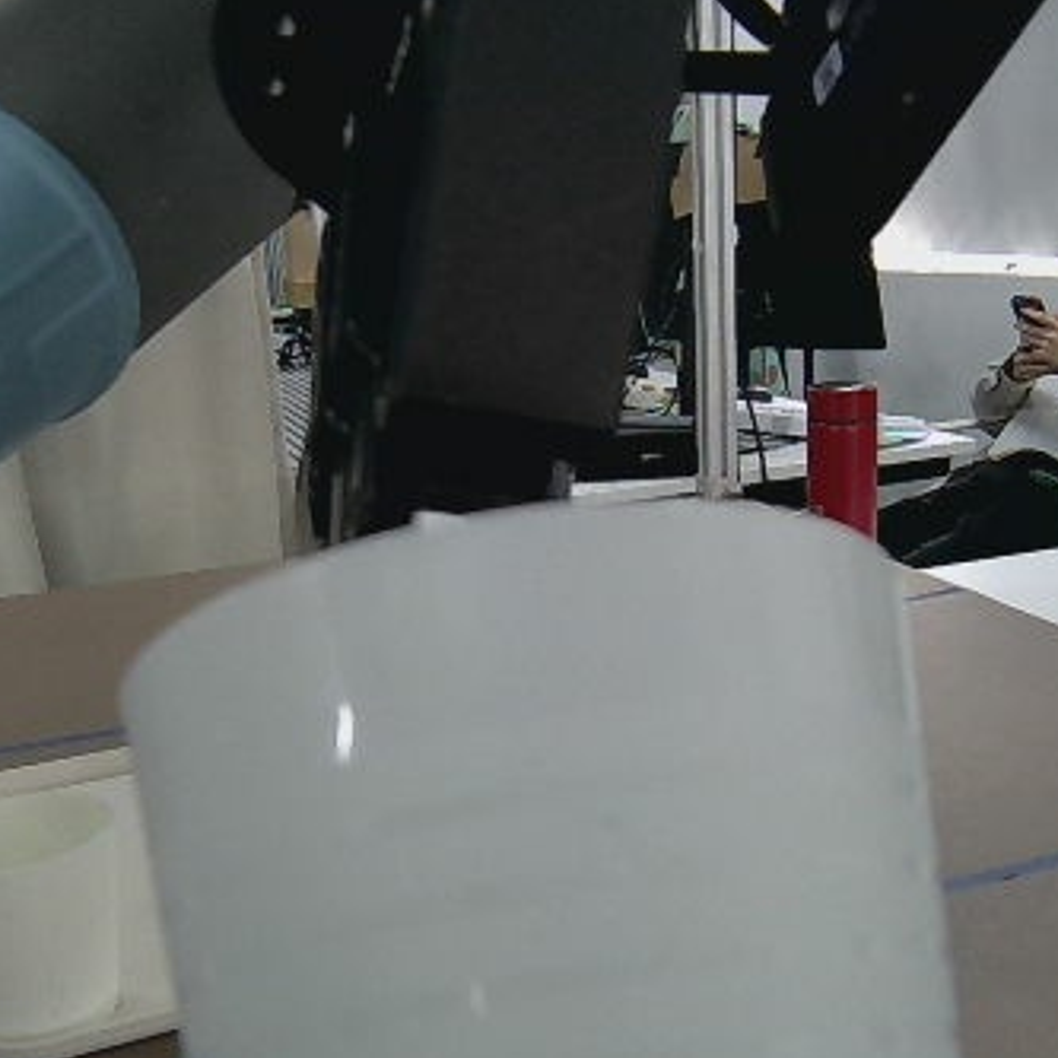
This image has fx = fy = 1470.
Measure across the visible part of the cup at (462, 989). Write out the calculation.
Physical size ≈ 7.8 cm
Edges: (186, 1019), (944, 937)
Apparent size = √((944 - 186)² + (1019 - 937)²) = 762 px
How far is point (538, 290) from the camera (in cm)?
24.9
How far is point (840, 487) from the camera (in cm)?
132.5
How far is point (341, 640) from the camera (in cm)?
13.0
